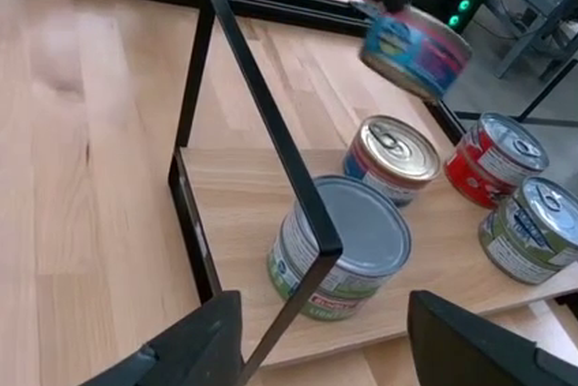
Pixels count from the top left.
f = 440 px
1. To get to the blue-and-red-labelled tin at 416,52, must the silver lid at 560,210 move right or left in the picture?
left
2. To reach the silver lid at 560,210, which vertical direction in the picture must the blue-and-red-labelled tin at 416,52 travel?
down
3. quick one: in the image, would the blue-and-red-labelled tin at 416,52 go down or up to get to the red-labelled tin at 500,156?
down
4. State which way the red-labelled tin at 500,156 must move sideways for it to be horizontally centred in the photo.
left
